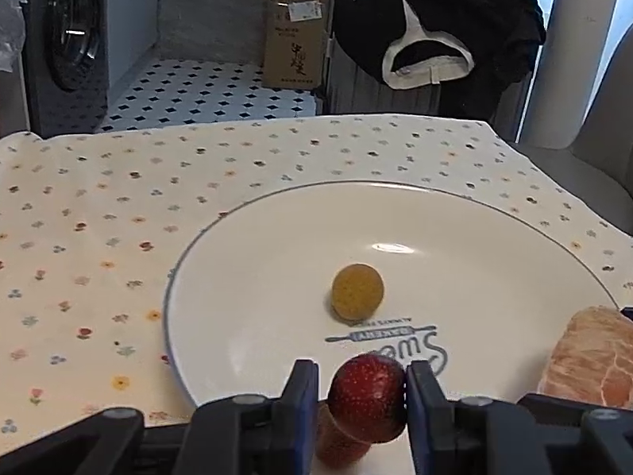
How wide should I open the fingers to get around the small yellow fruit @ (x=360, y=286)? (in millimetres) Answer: 26 millimetres
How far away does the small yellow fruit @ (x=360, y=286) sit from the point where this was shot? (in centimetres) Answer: 28 centimetres
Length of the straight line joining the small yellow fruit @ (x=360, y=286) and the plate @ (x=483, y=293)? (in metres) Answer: 0.07 metres
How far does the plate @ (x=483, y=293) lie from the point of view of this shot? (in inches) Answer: 12 inches
